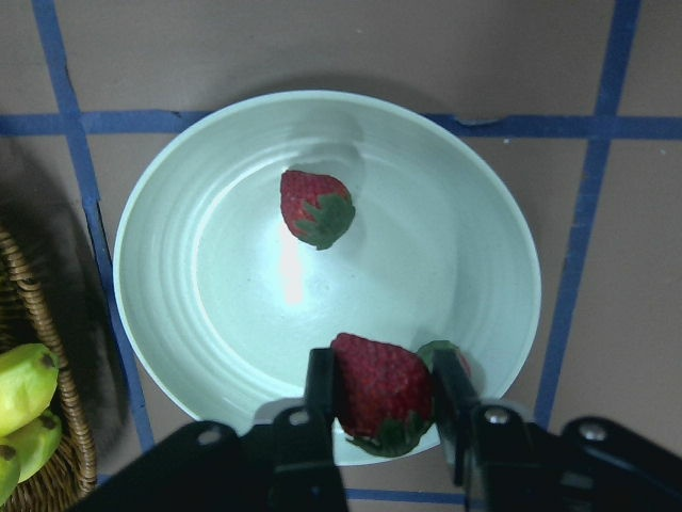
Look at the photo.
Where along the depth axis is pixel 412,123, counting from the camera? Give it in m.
It's 0.194 metres away.
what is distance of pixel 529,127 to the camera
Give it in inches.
Looks like 8.4 inches.
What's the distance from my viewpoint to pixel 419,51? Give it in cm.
Around 20.4 centimetres.
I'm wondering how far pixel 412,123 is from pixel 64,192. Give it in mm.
Around 170 millimetres, point to point.
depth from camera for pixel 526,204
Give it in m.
The camera is 0.230 metres from pixel 526,204.
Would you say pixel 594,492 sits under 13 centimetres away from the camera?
Yep
